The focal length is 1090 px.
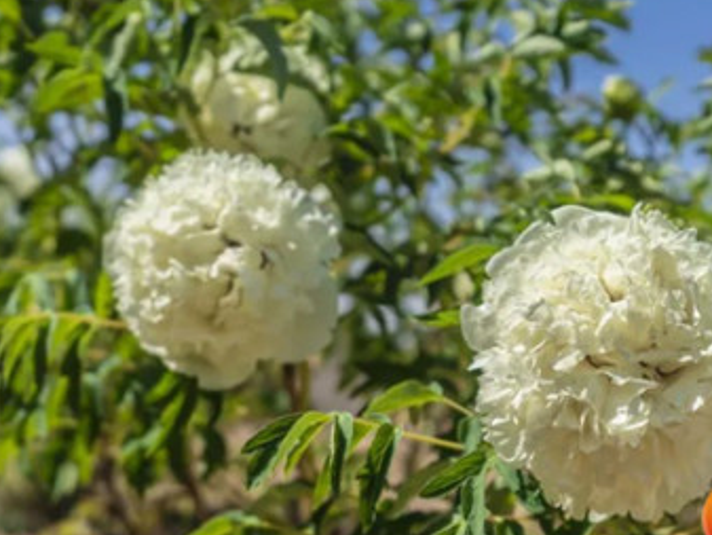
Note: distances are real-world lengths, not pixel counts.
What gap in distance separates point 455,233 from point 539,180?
222 millimetres

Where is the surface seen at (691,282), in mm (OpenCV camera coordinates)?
(337, 15, 1073)

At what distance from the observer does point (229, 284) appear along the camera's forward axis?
1.40m

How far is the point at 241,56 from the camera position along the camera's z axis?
164 centimetres

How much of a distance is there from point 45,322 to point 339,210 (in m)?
0.45

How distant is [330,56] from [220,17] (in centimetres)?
20

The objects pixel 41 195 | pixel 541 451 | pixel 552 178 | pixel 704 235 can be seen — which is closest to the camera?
pixel 541 451

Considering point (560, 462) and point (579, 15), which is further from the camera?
point (579, 15)

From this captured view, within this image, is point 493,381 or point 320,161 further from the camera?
point 320,161

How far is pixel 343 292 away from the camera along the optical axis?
174 cm

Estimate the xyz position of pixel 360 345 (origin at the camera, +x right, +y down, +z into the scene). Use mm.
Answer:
(9, 165, 2288)

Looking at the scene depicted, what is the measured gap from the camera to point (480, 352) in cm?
112

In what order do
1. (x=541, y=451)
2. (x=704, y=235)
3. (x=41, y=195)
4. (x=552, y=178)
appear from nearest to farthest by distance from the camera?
(x=541, y=451)
(x=704, y=235)
(x=552, y=178)
(x=41, y=195)

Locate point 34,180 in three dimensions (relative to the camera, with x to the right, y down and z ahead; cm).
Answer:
(-85, -23, 294)

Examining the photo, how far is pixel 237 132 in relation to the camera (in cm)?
164

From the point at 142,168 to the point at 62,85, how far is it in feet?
0.92

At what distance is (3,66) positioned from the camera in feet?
6.14

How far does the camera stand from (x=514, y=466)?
1.10 m

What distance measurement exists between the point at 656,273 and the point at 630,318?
0.07m

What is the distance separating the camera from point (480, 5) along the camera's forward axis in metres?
2.00

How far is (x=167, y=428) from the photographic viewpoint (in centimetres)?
158

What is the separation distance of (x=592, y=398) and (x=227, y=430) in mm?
1899
